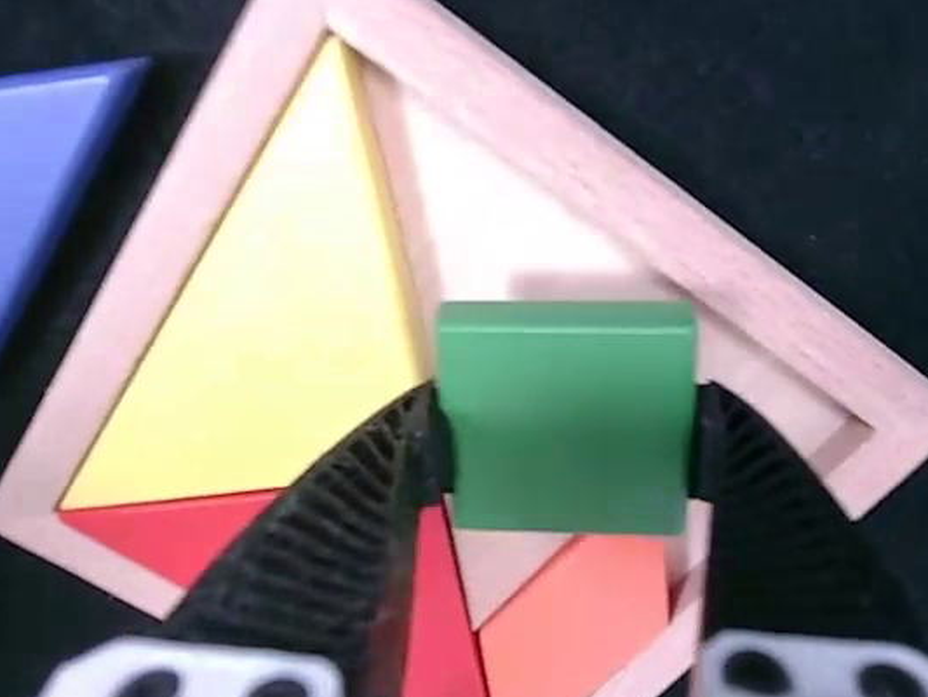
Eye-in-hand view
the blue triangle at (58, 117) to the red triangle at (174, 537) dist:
0.074 m.
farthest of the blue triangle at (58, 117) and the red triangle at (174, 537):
The red triangle.
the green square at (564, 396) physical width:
0.036 m.
